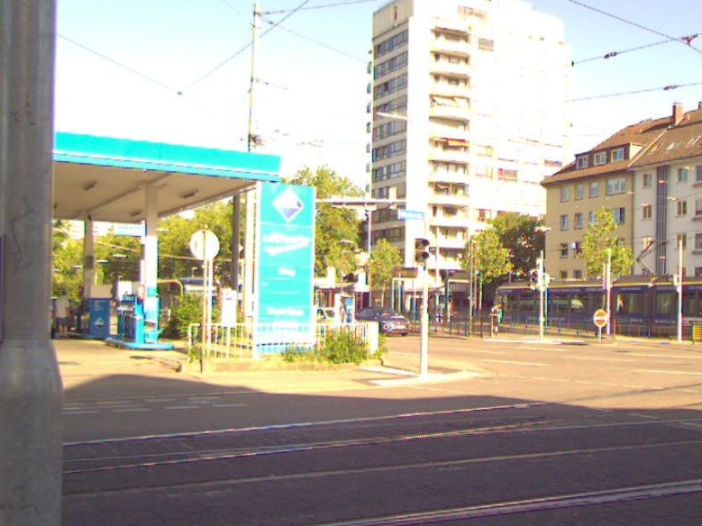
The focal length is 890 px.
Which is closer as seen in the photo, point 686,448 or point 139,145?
point 686,448

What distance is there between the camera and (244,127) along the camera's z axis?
1291 inches

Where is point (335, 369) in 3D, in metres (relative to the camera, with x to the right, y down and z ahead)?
(-0.30, 2.08, 17.86)

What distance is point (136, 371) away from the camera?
16815 mm

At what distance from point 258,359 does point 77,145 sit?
24.9 feet

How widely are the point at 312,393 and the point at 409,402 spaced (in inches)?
86.3

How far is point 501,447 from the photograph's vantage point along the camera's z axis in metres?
8.23

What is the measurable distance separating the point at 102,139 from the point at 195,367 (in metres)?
7.52

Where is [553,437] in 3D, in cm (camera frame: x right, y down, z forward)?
(204, 169, 875)

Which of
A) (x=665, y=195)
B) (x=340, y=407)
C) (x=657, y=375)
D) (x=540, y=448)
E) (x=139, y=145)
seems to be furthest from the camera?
(x=665, y=195)

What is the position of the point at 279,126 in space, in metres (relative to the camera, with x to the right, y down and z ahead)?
(-2.40, -4.46, 30.85)

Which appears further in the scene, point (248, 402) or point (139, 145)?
point (139, 145)

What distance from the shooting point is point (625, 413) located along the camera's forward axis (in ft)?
35.8

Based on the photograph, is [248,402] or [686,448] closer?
[686,448]

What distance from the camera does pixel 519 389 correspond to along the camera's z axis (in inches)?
551

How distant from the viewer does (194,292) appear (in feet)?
117

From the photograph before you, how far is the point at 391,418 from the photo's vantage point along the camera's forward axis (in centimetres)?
1032

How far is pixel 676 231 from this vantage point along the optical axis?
75396 millimetres

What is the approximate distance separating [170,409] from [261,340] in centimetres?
836

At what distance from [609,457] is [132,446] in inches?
169

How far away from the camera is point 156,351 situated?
22.0 m

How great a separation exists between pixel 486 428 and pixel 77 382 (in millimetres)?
8289

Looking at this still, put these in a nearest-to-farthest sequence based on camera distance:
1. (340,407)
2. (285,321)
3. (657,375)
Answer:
1. (340,407)
2. (657,375)
3. (285,321)
